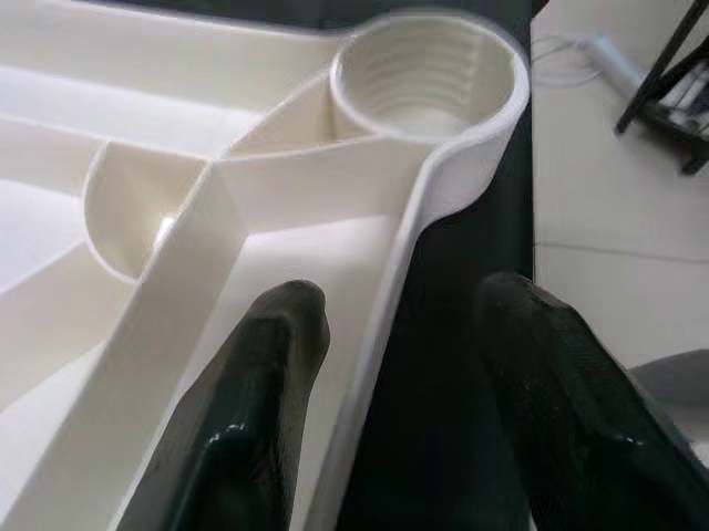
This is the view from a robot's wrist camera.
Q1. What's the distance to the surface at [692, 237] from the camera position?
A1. 88.7 cm.

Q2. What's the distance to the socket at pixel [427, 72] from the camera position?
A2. 16.3 cm.

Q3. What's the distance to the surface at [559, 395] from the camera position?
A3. 6.3 cm.

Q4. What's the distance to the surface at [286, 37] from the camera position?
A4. 16.6 cm.

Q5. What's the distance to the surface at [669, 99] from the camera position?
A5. 94.7 cm.

